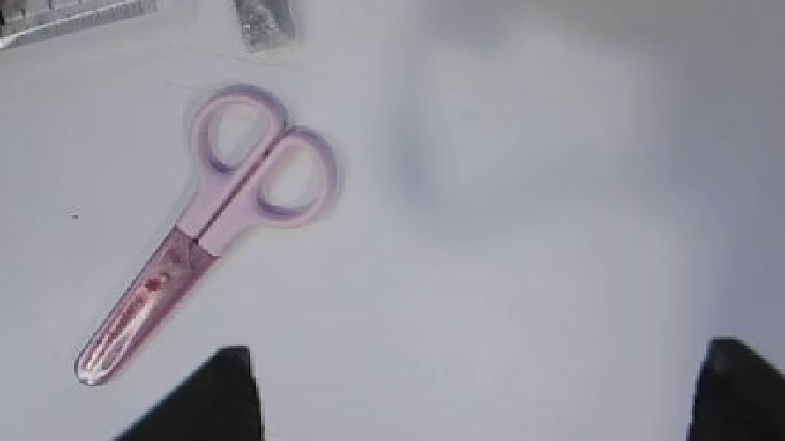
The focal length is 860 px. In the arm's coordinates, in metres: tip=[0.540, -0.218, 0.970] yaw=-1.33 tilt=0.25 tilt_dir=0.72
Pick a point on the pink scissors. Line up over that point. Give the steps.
Pink scissors: at (203, 237)
Where the gripper would land: (523, 157)
Gap right in the picture ≈ -0.111 m
Gap up in the picture ≈ -0.028 m
Picture right, in the arm's axes = (cos(yaw), sin(yaw)) = (cos(-1.33), sin(-1.33)) = (0.238, -0.971)
Picture up, in the arm's axes = (-sin(yaw), cos(yaw)) = (0.971, 0.238)
Move = gap right · picture right + gap up · picture up = -0.111 · (0.238, -0.971) + (-0.028) · (0.971, 0.238) = (-0.054, 0.101) m
Goal = tip + move = (0.540, -0.218) + (-0.054, 0.101) = (0.486, -0.117) m
Distance to move = √((-0.054)² + 0.101²) = 0.115 m
Already lined up (within 0.02 m)? 0.115 ≥ 0.02, so no
